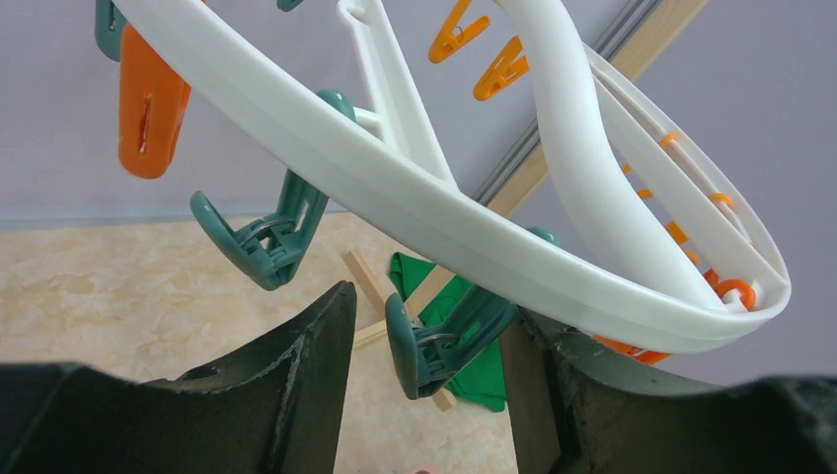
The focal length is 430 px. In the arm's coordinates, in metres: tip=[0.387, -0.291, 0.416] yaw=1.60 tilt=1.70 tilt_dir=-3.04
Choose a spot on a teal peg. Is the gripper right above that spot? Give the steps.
Teal peg: at (444, 341)
Spot straight below the gripper: below the picture
Gap right in the picture ≈ -0.004 m
Gap up in the picture ≈ -0.033 m (measured parallel to the ground, though from here the point appears above the landing spot)
Picture right, in the arm's axes = (cos(yaw), sin(yaw)) = (cos(1.60), sin(1.60)) = (-0.029, 1.000)
Picture up, in the arm's axes = (-sin(yaw), cos(yaw)) = (-1.000, -0.029)
Move = gap right · picture right + gap up · picture up = -0.004 · (-0.029, 1.000) + (-0.033) · (-1.000, -0.029) = (0.033, -0.003) m
New position = tip + move = (0.387, -0.291) + (0.033, -0.003) = (0.420, -0.294) m
Length of the move = √(0.033² + (-0.003)²) = 0.033 m
Lined up (within 0.02 m)? 0.033 ≥ 0.02, so no
